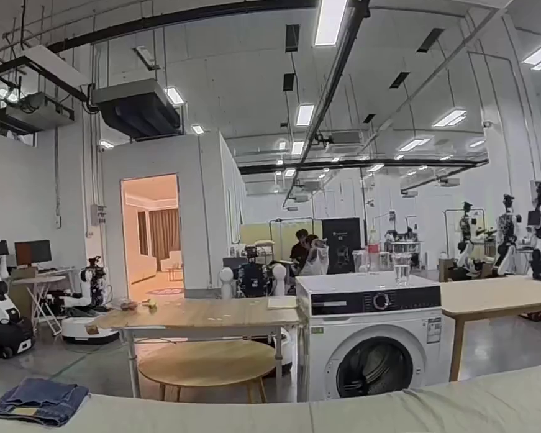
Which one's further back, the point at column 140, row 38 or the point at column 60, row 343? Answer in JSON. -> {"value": "point at column 140, row 38"}
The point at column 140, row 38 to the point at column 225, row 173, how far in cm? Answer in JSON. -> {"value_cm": 324}
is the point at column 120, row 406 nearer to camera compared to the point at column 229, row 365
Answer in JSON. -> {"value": true}
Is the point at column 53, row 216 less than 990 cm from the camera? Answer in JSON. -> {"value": true}
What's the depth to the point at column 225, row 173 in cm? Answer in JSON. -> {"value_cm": 670}
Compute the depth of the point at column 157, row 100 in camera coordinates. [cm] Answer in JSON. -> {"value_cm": 514}
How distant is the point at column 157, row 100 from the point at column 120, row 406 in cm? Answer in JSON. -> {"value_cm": 503}
